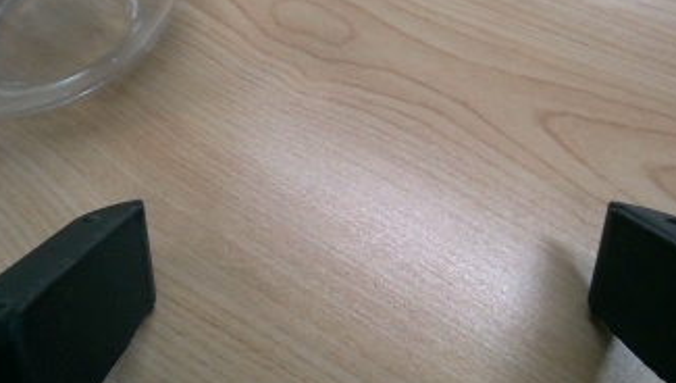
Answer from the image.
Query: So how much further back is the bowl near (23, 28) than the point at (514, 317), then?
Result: 28 millimeters
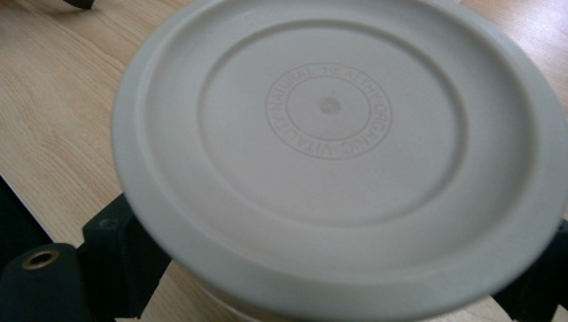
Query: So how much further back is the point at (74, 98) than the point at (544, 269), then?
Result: 113 millimeters
